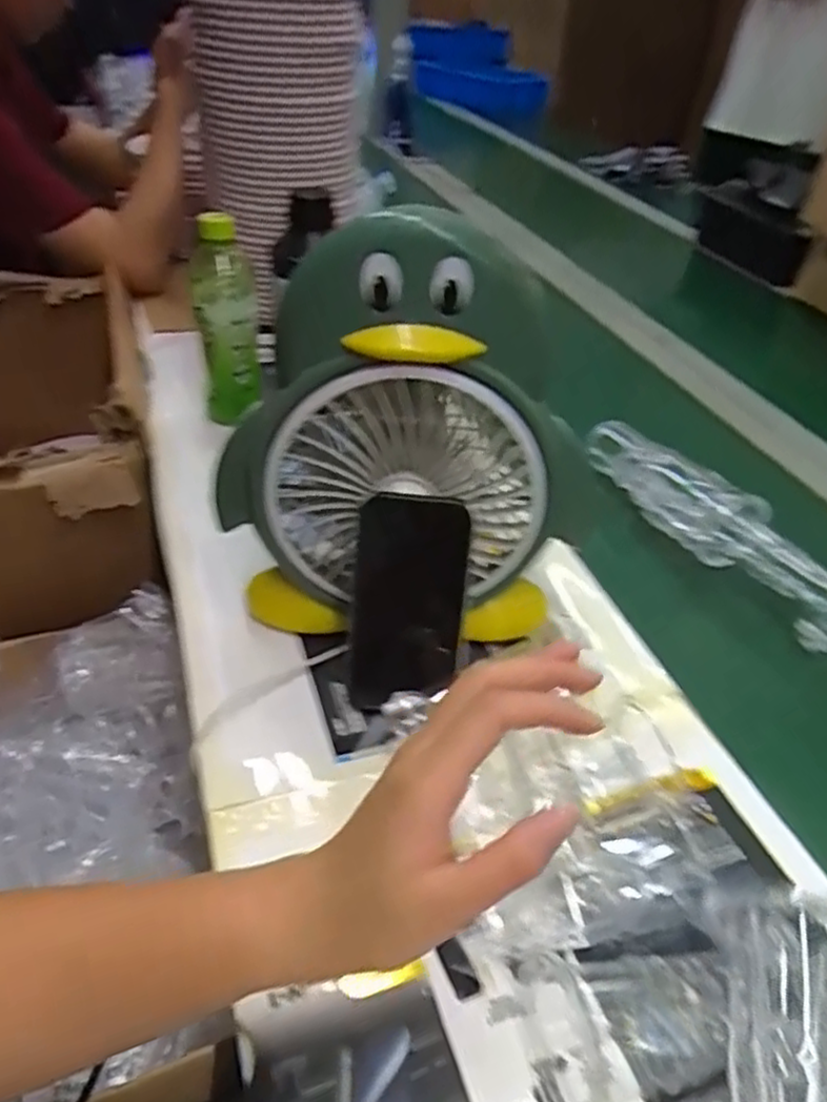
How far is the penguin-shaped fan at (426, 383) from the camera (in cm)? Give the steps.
Endpoints: (345, 224), (345, 611)
Actual size: about 26.1 cm
Apparent size = 611 - 224 = 387 px
Focal length: about 750 px
Distance from the camera = focal length * actual size / apparent size = 750 * 26.1 / 387 = 50.6 cm
